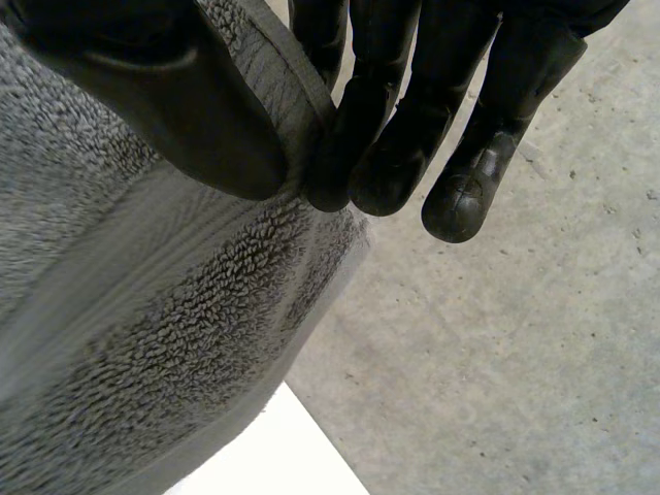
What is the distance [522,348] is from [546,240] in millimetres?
174

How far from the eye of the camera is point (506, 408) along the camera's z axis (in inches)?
25.79

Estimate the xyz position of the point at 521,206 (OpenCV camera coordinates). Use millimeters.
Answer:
(303, -58, 630)

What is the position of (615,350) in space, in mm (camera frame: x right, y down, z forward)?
(436, 160, 607)

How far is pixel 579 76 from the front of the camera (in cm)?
59.6

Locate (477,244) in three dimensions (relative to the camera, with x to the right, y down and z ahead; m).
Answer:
(0.243, 0.001, 0.651)

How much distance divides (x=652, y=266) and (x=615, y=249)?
54 mm

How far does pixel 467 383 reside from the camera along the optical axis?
67.0 cm

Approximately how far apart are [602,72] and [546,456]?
1.952ft

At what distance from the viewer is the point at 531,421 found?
2.119ft

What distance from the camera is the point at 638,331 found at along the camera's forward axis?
1.958 ft

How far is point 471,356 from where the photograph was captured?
66.5 centimetres

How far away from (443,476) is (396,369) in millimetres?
199

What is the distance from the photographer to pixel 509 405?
0.654 m

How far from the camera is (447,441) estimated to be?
0.685 metres

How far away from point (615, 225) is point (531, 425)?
1.107 ft

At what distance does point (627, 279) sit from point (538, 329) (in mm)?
144

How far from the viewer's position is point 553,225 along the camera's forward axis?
2.033 ft
